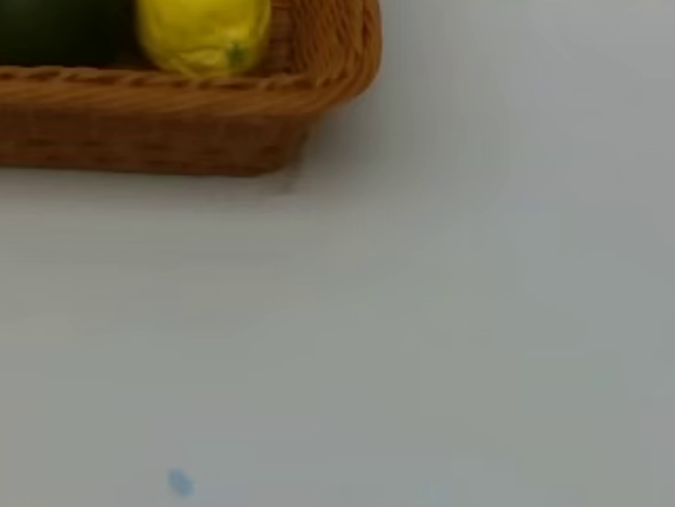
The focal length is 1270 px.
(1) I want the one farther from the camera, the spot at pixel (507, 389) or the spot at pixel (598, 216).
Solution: The spot at pixel (598, 216).
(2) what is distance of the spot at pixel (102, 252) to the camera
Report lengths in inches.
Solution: Roughly 20.8 inches.
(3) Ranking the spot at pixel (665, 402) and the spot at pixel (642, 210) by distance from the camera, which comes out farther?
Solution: The spot at pixel (642, 210).
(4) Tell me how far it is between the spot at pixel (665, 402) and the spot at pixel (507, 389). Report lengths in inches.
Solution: Roughly 2.4 inches.
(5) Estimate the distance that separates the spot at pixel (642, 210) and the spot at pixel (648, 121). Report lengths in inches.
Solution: Roughly 2.6 inches.
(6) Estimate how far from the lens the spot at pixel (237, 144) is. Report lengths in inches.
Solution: Roughly 21.4 inches.
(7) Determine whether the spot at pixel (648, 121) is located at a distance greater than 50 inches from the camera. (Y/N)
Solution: N.
